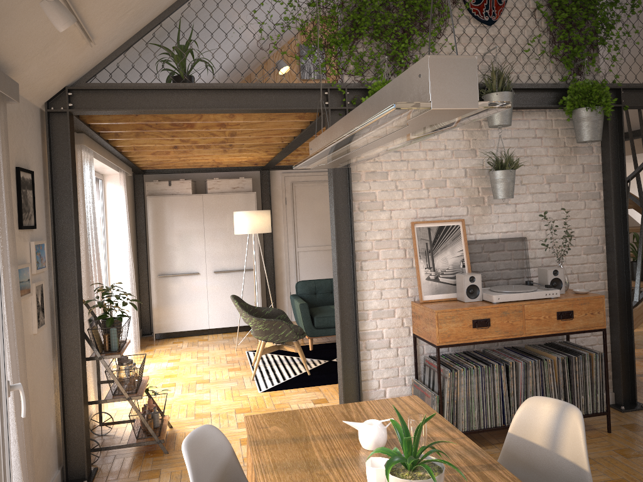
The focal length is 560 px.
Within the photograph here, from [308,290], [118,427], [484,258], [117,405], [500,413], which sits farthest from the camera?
[308,290]

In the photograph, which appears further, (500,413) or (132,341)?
(132,341)

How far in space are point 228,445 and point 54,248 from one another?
1954 mm

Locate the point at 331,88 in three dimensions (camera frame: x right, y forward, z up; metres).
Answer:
(0.07, 3.85, 0.89)

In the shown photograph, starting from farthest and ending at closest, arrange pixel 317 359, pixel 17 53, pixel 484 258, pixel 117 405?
pixel 317 359, pixel 117 405, pixel 484 258, pixel 17 53

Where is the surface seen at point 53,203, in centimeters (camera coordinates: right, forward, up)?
(-169, 350, 9)

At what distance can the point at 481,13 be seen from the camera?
13.6 ft

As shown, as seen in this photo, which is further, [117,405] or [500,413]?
[117,405]

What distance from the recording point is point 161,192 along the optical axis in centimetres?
779

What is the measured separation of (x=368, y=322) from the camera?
13.1 ft

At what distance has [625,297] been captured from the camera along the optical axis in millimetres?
4389

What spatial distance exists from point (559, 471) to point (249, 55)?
6.22 metres

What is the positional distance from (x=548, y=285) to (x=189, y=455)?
2806 millimetres

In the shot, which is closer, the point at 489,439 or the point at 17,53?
the point at 17,53

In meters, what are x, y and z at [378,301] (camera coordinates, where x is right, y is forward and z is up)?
(0.41, 4.01, -0.61)

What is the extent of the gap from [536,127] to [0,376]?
3.83m

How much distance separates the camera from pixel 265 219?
22.2 feet

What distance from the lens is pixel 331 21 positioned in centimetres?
382

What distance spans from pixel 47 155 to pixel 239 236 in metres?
4.54

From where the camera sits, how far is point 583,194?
436cm

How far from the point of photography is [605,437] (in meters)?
3.81

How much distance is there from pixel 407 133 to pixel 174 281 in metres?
6.74

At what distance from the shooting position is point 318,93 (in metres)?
3.89
